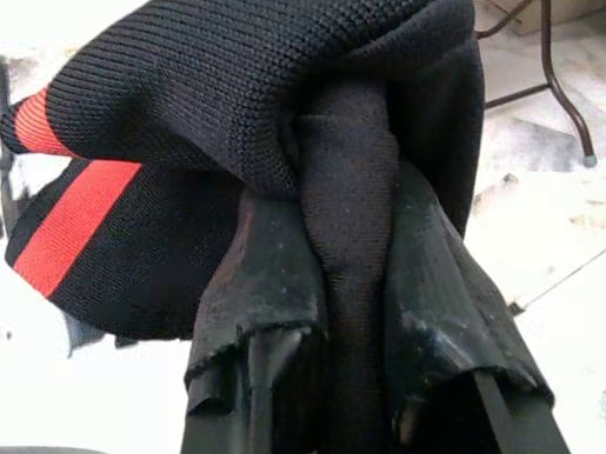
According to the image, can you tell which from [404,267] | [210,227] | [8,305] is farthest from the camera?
[8,305]

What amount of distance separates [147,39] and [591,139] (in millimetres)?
1285

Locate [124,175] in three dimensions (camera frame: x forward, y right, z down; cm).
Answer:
(11.0, -4.2, -1.2)

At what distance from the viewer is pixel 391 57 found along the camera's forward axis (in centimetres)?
6.7

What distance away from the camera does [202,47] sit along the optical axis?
6.3 cm

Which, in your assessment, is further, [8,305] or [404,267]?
[8,305]

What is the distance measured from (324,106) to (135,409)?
0.934 meters

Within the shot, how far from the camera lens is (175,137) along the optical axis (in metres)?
0.073

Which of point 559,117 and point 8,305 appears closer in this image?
point 8,305

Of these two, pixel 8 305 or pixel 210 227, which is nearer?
pixel 210 227

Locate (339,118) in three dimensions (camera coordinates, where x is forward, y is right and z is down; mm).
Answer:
(67, 5, -16)

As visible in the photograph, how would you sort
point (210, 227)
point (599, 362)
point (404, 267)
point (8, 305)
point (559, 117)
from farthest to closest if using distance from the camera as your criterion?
point (559, 117) > point (599, 362) > point (8, 305) > point (210, 227) > point (404, 267)

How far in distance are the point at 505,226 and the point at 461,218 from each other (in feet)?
3.378

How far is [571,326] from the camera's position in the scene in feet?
3.054

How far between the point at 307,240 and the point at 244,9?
3.2 centimetres

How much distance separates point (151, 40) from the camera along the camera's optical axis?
6.5 cm

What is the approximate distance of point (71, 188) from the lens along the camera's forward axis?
0.114 metres

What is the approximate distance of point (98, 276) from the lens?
113mm

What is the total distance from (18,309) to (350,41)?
7.97 inches

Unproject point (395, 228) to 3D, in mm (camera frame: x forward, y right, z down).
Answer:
(68, 13, 0)

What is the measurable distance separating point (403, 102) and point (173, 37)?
0.040 m

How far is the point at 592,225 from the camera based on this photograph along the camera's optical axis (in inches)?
41.52

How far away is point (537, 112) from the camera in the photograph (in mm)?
1264
